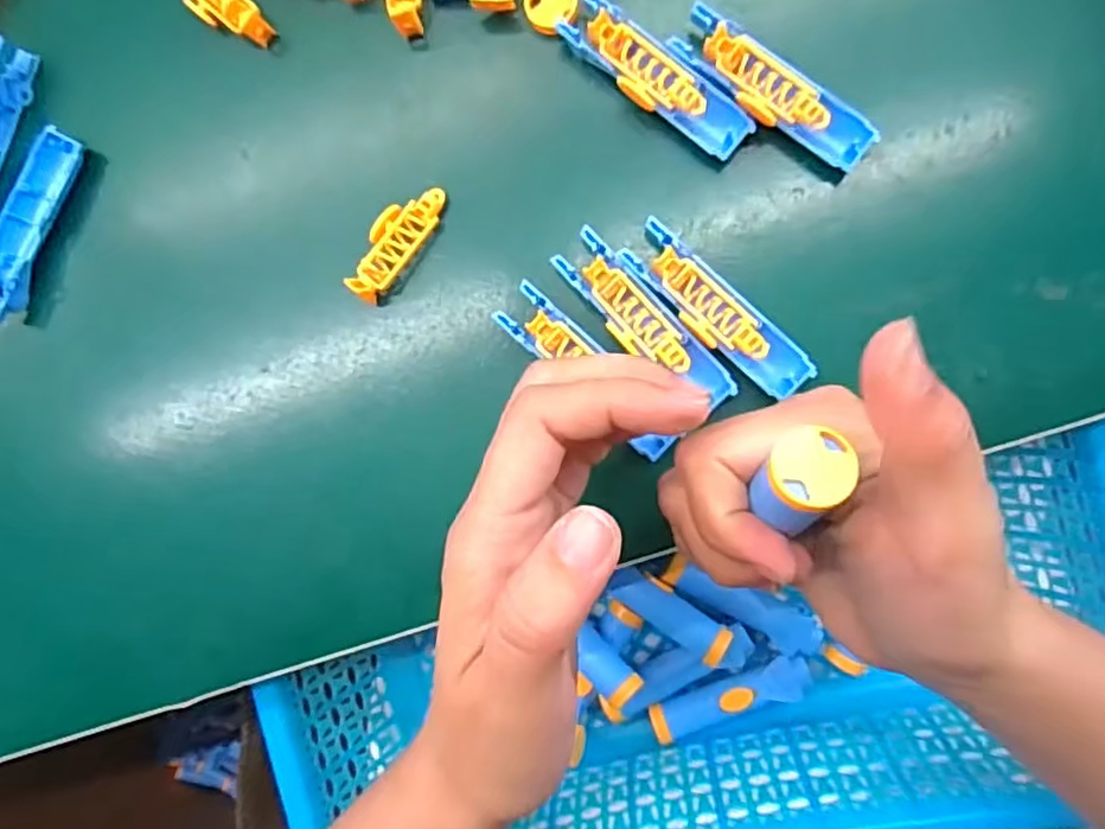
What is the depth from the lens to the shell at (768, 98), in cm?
25.2
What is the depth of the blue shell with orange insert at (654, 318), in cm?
25.8
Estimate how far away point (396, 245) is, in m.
0.265
